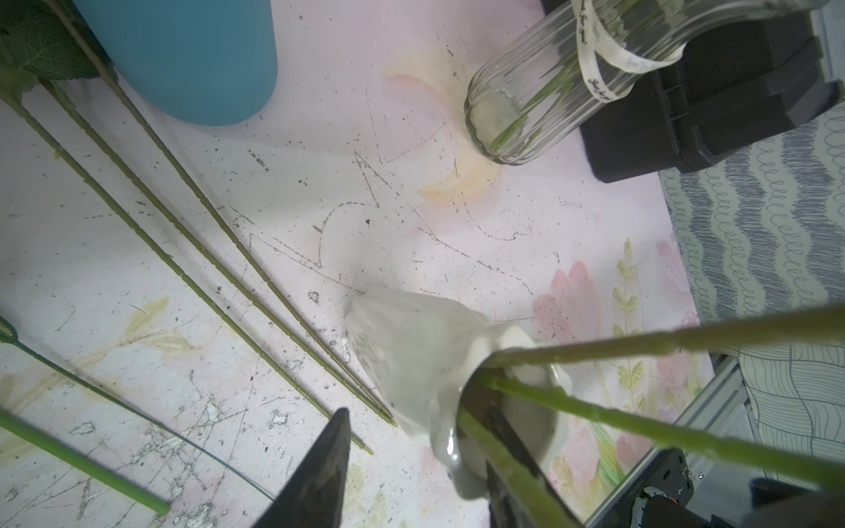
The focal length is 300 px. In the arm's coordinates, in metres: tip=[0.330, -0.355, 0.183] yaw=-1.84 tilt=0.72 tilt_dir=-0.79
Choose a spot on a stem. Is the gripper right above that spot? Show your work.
Stem: at (71, 455)
Where the gripper would land: (336, 348)
Offset right in the picture: about -0.155 m
Offset up in the picture: about -0.050 m
Picture right, in the arm's axes = (cos(yaw), sin(yaw)) = (cos(-1.84), sin(-1.84)) = (-0.266, -0.964)
Picture up, in the arm's axes = (-sin(yaw), cos(yaw)) = (0.964, -0.266)
Move = offset right * picture right + offset up * picture up = -0.155 * (-0.266, -0.964) + (-0.050) * (0.964, -0.266) = (-0.007, 0.163) m
Goal = tip + move = (0.330, -0.355) + (-0.007, 0.163) = (0.323, -0.192) m
Length of the move = sqrt((-0.007)^2 + 0.163^2) = 0.163 m
Lined up (within 0.02 m)? 0.163 >= 0.02, so no
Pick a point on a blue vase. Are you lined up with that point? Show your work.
Blue vase: at (192, 52)
Where the gripper would land: (336, 348)
Offset right in the picture: about -0.092 m
Offset up in the picture: about 0.157 m
Picture right, in the arm's axes = (cos(yaw), sin(yaw)) = (cos(-1.84), sin(-1.84)) = (-0.266, -0.964)
Picture up, in the arm's axes = (-sin(yaw), cos(yaw)) = (0.964, -0.266)
Move = offset right * picture right + offset up * picture up = -0.092 * (-0.266, -0.964) + 0.157 * (0.964, -0.266) = (0.176, 0.047) m
Goal = tip + move = (0.330, -0.355) + (0.176, 0.047) = (0.506, -0.308) m
Length of the move = sqrt(0.176^2 + 0.047^2) = 0.182 m
Lined up (within 0.02 m)? 0.182 >= 0.02, so no
